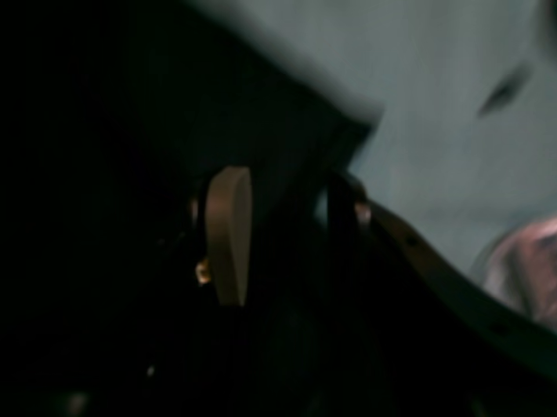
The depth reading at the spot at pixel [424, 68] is 6.5 inches.
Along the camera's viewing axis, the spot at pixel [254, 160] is 5.9 inches out.
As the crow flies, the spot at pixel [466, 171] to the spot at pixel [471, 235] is 1.3 inches.
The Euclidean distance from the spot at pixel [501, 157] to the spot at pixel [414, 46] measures 2.9 inches.
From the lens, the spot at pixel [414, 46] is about 6.5 inches away.
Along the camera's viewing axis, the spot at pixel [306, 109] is 6.6 inches out.
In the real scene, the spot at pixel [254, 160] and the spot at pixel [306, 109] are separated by 1.7 inches, point to point.
